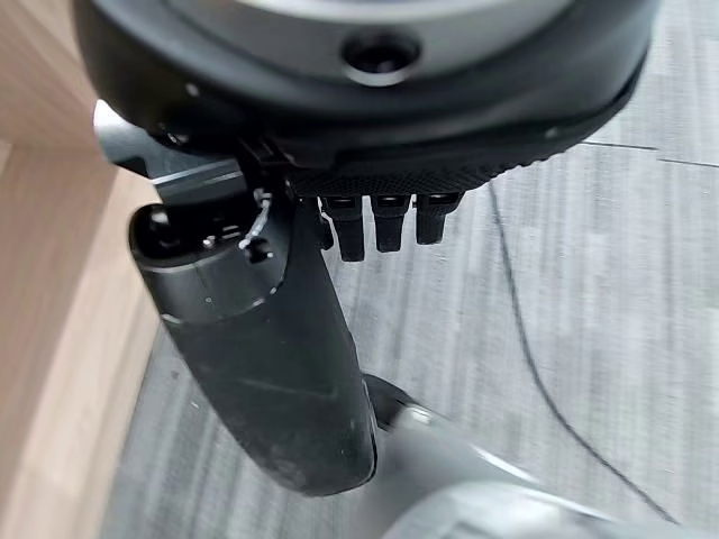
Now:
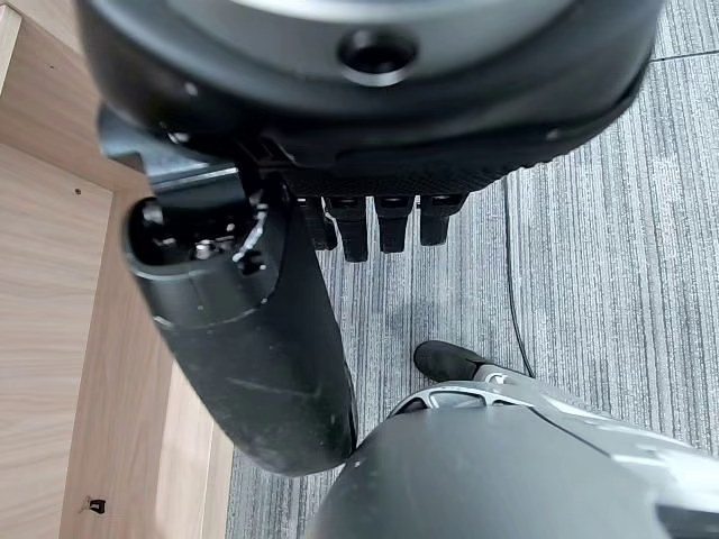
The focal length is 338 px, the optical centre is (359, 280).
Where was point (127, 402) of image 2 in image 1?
out of view
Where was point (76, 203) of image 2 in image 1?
out of view
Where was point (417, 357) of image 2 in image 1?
hidden
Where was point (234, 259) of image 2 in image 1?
moved
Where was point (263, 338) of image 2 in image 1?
on the gripper
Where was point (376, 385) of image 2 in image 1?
hidden
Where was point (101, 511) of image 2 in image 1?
out of view
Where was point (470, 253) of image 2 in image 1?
[412, 290]
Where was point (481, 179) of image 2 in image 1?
on the gripper
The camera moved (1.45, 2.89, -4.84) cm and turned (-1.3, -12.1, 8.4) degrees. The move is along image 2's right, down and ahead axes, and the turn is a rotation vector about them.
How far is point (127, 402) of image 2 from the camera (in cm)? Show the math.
In image 1: out of view, so can't triangulate
Depth by eye ≈ 62.5 cm
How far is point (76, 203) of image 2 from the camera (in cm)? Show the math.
In image 1: out of view, so can't triangulate
Depth by eye ≈ 63.6 cm
